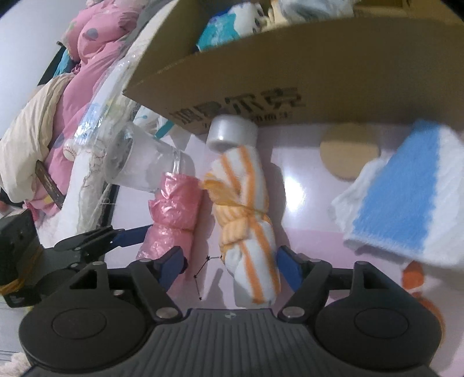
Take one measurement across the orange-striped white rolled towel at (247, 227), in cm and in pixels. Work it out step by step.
Physical span ~ 4.0 cm
Edges: (220, 235), (271, 221)
Apparent span = sqrt((271 - 220)**2 + (235 - 221)**2) = 53 px
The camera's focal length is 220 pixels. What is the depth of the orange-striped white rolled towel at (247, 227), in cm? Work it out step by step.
Distance from the camera = focal length * physical span / apparent span = 220 * 4.0 / 53 = 16.6 cm
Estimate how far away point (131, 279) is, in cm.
7.8
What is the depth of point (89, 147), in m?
0.33
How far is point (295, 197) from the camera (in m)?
0.18
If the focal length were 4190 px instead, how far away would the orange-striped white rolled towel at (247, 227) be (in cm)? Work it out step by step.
Distance from the camera = focal length * physical span / apparent span = 4190 * 4.0 / 53 = 316.2 cm
